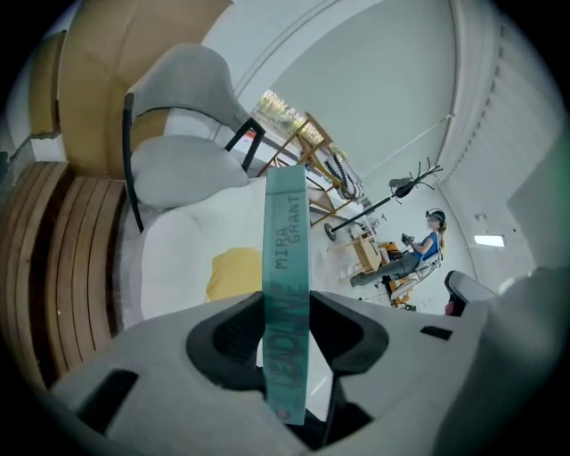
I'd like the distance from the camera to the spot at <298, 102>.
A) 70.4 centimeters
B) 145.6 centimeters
A)
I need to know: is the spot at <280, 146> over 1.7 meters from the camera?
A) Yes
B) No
B)
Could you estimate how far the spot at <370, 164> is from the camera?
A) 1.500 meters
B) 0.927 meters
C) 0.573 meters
A)
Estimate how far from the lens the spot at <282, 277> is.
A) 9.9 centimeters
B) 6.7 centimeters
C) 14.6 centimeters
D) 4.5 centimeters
A)
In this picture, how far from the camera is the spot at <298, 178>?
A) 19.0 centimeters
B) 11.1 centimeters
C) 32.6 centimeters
B)
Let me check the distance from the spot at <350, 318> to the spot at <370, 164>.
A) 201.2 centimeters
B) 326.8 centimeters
A)
